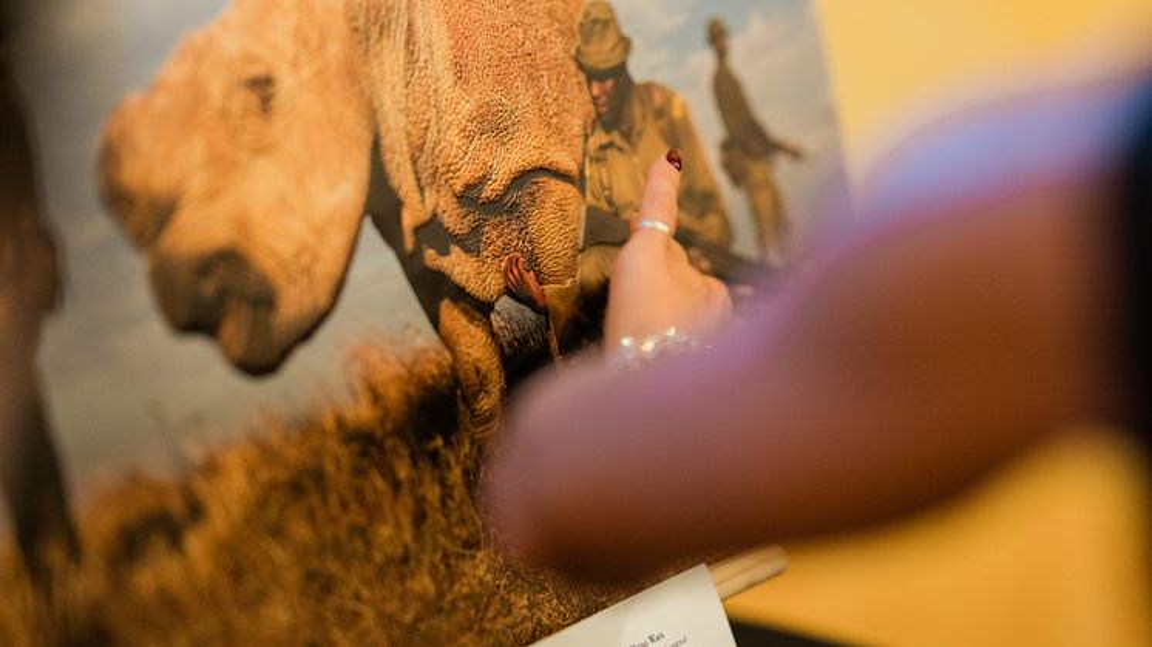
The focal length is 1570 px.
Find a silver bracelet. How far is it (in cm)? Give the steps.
Position in the image: (653, 348)
Edges: (609, 357), (709, 345)
Apparent size = sqrt((709 - 609)^2 + (357 - 345)^2) = 101 px
True size: about 5.3 cm
Depth = focal length * true size / apparent size = 1570 * 5.3 / 101 = 82.4 cm
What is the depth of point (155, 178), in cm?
63.6
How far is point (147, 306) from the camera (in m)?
0.630
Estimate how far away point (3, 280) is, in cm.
60.8
